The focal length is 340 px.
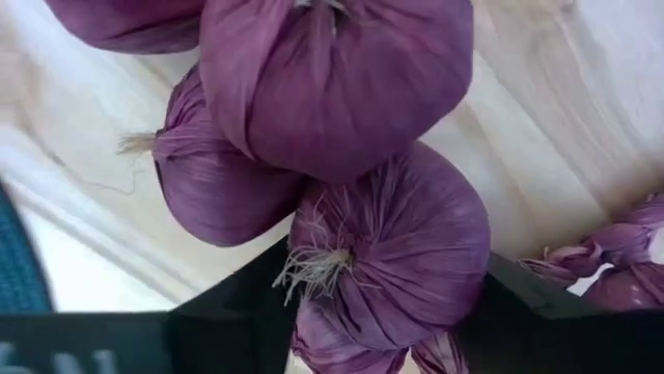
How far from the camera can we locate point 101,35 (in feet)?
0.246

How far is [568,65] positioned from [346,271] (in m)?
0.108

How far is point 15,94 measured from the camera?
0.111m

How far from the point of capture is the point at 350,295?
0.255ft

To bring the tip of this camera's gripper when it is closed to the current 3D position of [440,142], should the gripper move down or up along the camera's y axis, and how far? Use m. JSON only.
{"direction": "up", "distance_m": 0.036}

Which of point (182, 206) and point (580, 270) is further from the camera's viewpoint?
point (580, 270)

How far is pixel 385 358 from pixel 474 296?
3.1cm

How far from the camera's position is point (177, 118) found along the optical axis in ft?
0.263

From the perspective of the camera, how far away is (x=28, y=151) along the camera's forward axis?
0.118 metres

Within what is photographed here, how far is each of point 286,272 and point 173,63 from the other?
80 mm

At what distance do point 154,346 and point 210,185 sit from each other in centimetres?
4.7

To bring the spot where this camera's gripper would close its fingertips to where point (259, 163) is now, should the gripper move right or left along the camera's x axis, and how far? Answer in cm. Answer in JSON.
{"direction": "left", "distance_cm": 2.8}

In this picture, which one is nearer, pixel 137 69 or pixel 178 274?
pixel 137 69

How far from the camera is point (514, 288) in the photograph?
68 mm

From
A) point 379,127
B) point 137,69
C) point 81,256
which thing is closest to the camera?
point 379,127

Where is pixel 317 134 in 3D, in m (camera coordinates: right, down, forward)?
(-0.004, -0.011, 0.066)

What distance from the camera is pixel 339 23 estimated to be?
2.51 inches

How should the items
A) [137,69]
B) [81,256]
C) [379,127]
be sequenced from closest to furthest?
[379,127] → [137,69] → [81,256]

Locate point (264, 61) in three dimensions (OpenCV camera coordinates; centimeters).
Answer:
(-1.4, -2.4, 6.4)

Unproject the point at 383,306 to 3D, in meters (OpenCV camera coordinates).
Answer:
(0.011, 0.026, 0.076)

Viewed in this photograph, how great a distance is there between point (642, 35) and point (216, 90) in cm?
14.2

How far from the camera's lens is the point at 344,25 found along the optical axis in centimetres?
6.4

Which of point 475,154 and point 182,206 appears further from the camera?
point 475,154

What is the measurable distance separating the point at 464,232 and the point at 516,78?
0.074 meters

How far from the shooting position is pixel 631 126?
0.416ft

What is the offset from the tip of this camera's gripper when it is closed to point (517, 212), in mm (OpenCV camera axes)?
(64, -9, 28)

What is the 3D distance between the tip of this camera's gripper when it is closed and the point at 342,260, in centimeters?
3.3
